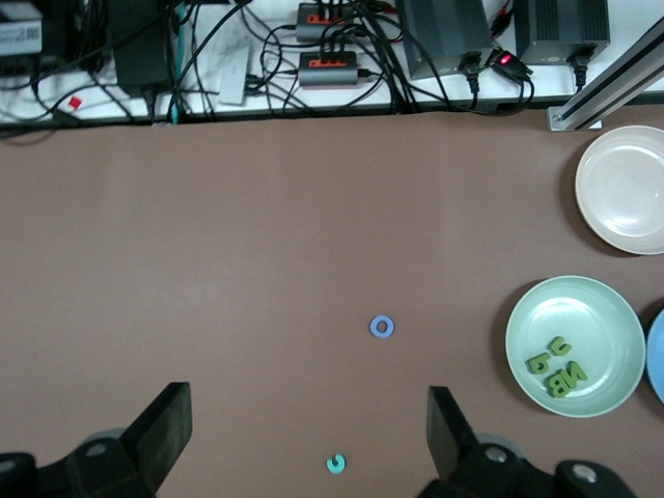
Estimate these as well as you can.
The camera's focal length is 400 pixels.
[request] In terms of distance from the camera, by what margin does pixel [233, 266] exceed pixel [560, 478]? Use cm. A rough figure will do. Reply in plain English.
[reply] Close to 51 centimeters.
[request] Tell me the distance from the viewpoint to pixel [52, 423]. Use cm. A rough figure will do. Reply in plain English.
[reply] Maybe 58 centimeters.
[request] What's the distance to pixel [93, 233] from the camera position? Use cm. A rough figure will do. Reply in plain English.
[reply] Somewhere near 62 centimeters.
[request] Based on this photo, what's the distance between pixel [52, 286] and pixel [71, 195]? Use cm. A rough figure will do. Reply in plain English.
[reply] 14 centimeters or so.
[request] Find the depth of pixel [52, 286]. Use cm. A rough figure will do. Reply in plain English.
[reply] Approximately 61 centimeters.
